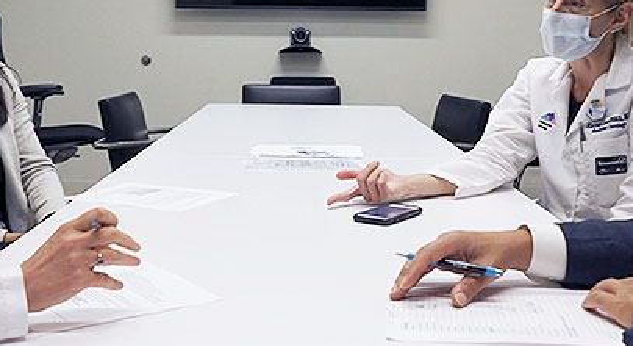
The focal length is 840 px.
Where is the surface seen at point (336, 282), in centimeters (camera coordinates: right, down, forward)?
(3, 17, 130)

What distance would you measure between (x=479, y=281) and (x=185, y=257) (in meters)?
0.51

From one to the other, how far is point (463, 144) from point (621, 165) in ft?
5.78

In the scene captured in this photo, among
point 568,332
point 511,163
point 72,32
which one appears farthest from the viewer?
point 72,32

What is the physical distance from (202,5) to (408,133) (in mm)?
2768

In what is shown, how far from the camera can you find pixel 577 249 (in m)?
1.27

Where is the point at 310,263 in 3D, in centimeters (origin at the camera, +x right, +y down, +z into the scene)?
(-1, 15, 141)

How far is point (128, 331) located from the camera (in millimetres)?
1083

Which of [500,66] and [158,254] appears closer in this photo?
[158,254]

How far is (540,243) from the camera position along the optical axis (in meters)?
1.28

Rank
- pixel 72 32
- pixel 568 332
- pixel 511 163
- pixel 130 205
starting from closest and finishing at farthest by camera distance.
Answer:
pixel 568 332, pixel 130 205, pixel 511 163, pixel 72 32

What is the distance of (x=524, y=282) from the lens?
130cm

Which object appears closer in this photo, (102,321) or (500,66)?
(102,321)

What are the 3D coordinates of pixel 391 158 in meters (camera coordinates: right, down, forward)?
(0.23, -0.04, 2.55)

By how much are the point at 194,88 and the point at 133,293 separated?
456 centimetres

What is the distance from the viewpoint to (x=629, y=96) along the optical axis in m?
2.01

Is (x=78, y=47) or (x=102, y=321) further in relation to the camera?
(x=78, y=47)

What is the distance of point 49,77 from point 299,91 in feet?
6.57

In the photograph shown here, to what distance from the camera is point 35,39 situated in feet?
18.4

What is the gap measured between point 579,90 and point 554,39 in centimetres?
18

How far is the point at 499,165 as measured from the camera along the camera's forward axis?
2112 millimetres

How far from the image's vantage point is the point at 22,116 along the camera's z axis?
2.55 meters

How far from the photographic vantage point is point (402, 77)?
5.73 metres
